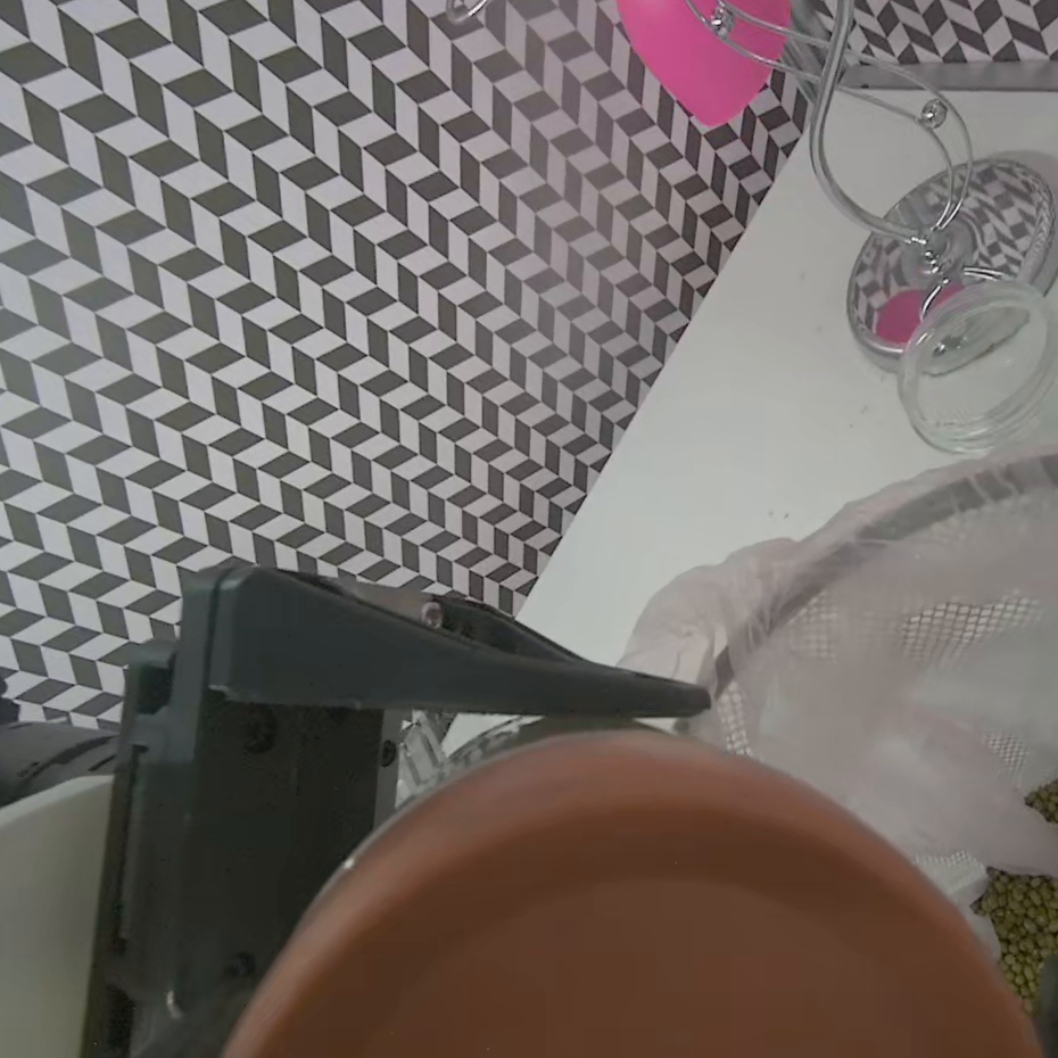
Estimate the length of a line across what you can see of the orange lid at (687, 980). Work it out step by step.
Actual span ≈ 6.3 cm
Edge pixels: (265, 980), (1001, 980)
Apparent span = 1001 − 265 = 736 px
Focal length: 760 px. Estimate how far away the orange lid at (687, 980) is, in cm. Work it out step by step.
Depth = focal length × actual span / apparent span = 760 × 6.3 / 736 = 6.5 cm
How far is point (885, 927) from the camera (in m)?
0.07
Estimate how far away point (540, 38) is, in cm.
61.4
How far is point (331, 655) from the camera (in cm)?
12.8
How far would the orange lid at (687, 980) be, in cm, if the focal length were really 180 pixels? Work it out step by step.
Depth = focal length × actual span / apparent span = 180 × 6.3 / 736 = 1.5 cm
